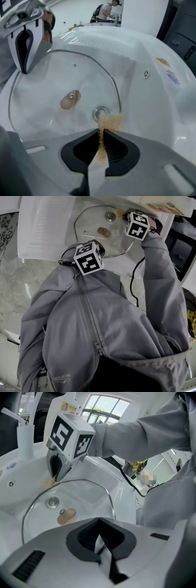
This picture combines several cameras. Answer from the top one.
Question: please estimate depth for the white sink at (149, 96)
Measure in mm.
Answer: Roughly 97 millimetres

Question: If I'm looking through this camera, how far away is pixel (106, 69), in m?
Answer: Roughly 0.233 metres

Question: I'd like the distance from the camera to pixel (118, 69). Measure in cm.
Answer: Roughly 22.0 centimetres

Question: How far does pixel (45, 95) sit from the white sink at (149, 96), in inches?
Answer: Roughly 11.7 inches

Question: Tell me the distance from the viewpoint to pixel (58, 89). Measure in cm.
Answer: Roughly 20.8 centimetres

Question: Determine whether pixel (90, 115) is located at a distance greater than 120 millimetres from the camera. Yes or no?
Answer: Yes

